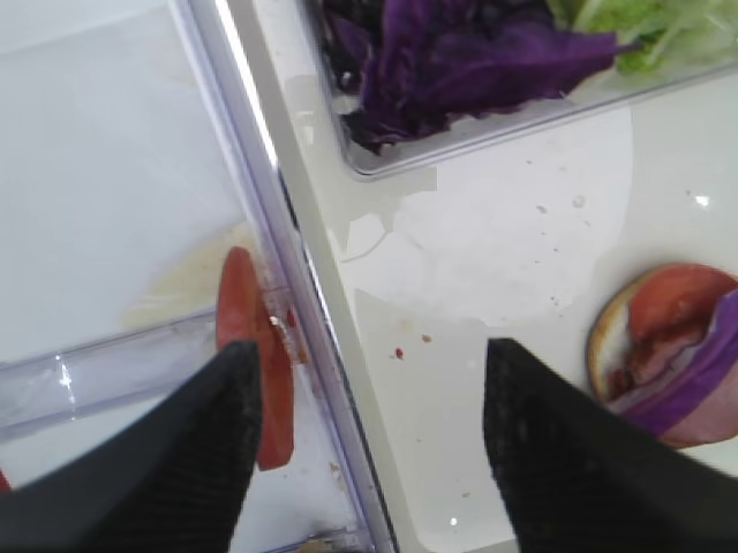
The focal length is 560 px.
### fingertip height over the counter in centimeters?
The tips are 14.2 centimetres up.

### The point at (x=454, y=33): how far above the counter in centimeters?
It's 3.3 centimetres up.

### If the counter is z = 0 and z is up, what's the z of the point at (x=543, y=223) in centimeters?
It's 0.0 centimetres up.

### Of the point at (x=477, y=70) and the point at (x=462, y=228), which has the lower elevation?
It's the point at (x=462, y=228).

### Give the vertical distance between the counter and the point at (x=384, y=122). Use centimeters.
It's 3.2 centimetres up.

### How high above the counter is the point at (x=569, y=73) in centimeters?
Its height is 3.1 centimetres.

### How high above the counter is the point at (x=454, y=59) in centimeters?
Its height is 3.3 centimetres.

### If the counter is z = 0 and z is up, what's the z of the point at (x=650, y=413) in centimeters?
Its height is 3.5 centimetres.

